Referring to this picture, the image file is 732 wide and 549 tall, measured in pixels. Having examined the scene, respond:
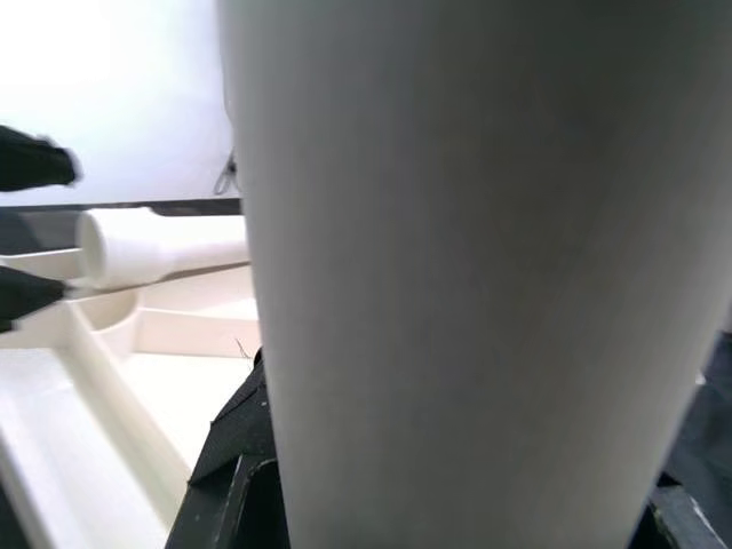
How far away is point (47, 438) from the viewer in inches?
8.77

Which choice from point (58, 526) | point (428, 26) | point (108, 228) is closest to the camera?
point (428, 26)

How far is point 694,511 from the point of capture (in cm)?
6.3

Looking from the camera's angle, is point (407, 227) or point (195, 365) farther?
point (195, 365)

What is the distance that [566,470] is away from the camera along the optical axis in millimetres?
53

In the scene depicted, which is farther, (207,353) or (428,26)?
(207,353)

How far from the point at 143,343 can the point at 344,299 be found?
0.933 feet

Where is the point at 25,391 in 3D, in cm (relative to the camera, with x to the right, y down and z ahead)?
(-17.6, 6.2, 23.8)

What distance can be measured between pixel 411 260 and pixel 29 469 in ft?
0.786

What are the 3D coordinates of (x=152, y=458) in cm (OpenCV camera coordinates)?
(-10.6, 9.2, 22.7)

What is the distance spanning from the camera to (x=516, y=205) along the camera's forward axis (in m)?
0.044

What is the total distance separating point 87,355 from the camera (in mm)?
261

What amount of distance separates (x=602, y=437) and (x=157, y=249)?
0.299m

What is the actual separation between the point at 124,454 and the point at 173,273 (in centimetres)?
12.8

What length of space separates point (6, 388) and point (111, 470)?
0.074 metres

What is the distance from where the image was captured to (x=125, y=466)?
221 mm

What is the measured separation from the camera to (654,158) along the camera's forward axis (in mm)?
43

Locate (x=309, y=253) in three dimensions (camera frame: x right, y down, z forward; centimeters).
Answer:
(-0.6, -0.2, 5.0)

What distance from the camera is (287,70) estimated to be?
45 mm

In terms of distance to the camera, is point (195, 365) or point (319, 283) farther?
point (195, 365)

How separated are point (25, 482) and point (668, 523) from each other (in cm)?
24.3

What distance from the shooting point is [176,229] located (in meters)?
0.320

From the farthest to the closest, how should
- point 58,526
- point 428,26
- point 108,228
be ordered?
point 108,228 → point 58,526 → point 428,26
